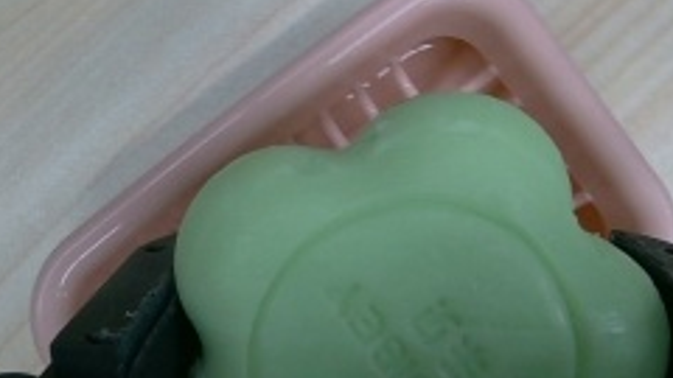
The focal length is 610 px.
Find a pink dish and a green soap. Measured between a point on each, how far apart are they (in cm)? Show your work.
Pink dish: pixel (450, 35), depth ≈ 13.4 cm
Green soap: pixel (433, 331), depth ≈ 6.9 cm
Offset across the image ≈ 5.6 cm
Depth offset = 13.4 - 6.9 = 6.5 cm
Total distance = √(offset across the image² + depth offset²) = √(5.6² + 6.5²) = 8.6 cm
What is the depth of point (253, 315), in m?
0.071
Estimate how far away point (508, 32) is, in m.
0.127
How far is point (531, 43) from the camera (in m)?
0.126
